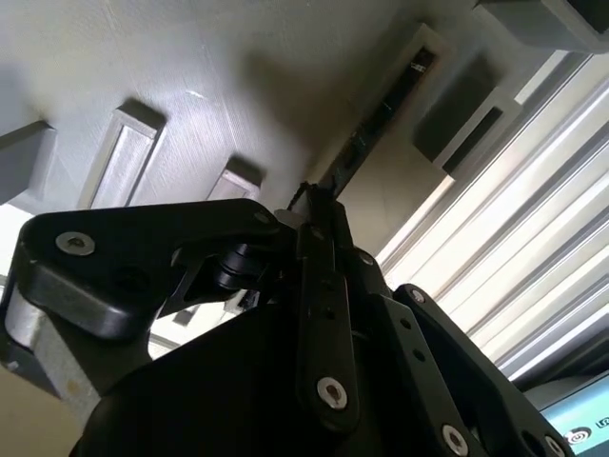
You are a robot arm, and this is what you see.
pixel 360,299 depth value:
4.0 in
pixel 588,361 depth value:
10.1 in
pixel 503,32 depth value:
5.7 in
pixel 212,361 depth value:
2.7 in
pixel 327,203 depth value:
5.8 in
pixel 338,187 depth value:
6.1 in
